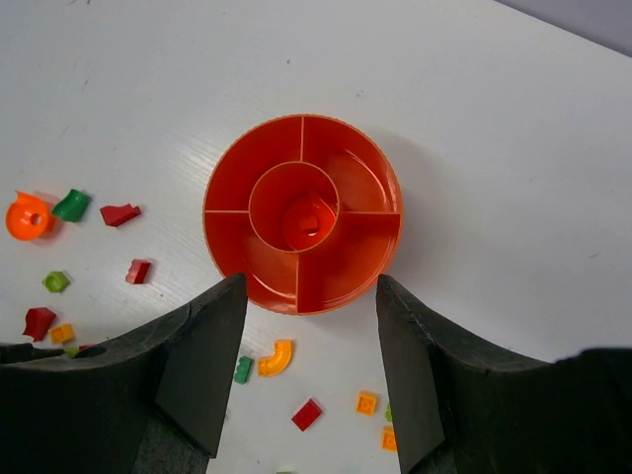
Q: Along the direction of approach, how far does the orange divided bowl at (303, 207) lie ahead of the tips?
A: 152 millimetres
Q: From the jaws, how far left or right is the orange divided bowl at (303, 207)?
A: 13 millimetres left
